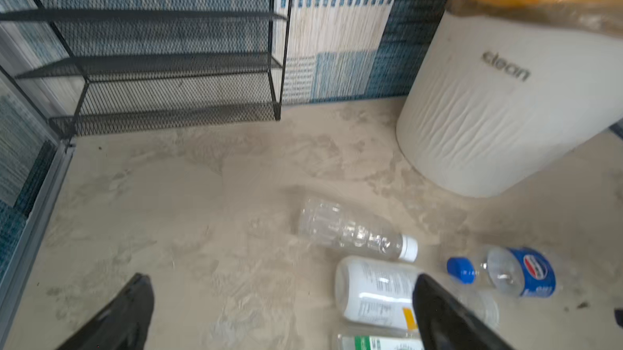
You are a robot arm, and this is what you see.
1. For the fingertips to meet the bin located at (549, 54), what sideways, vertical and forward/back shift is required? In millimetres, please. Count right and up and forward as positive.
(268, 35, 213)
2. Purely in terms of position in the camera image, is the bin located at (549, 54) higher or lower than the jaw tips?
higher
